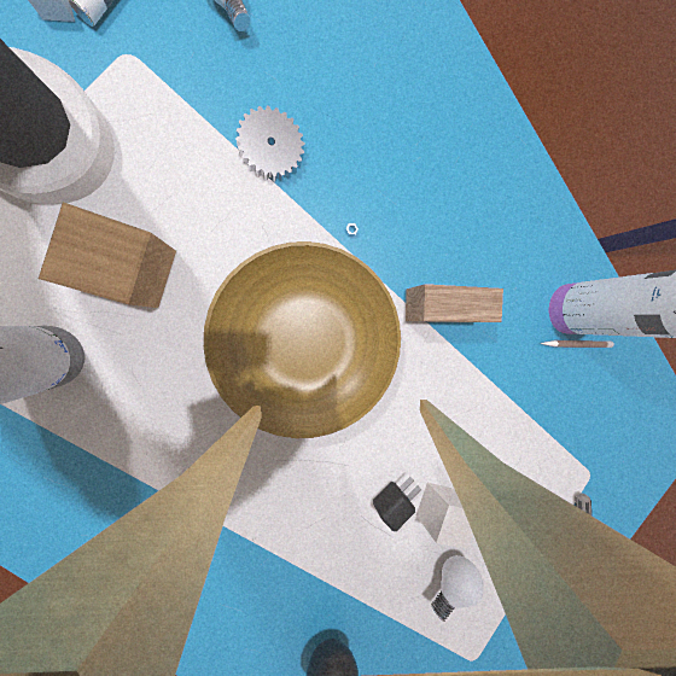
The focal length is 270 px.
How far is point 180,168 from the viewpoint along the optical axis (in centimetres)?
21.0

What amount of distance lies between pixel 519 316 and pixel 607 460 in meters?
0.230

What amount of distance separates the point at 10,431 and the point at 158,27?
32.1cm

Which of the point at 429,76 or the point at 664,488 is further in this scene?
the point at 664,488

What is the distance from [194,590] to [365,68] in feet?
1.157

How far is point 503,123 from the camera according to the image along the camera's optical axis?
0.901 feet

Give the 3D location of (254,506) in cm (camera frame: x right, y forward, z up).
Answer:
(-7.5, 23.9, -15.0)

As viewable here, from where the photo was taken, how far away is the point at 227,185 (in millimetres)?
219

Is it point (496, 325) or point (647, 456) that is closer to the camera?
point (496, 325)

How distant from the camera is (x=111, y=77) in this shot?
197 millimetres

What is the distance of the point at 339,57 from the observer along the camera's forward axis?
234 millimetres

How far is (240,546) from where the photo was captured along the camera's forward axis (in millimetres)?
239

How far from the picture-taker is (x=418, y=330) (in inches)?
10.45

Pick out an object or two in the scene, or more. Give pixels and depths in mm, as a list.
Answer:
- block [454, 303]: 232 mm
- bulb [458, 587]: 257 mm
- bowl [302, 339]: 236 mm
- plug [396, 503]: 242 mm
- gear [271, 144]: 224 mm
- nut [354, 227]: 243 mm

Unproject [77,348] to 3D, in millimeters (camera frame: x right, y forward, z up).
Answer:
(-192, 197, -8)

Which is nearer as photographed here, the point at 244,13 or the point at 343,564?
the point at 244,13

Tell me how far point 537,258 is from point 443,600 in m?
0.367

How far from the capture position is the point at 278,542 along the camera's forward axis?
246mm
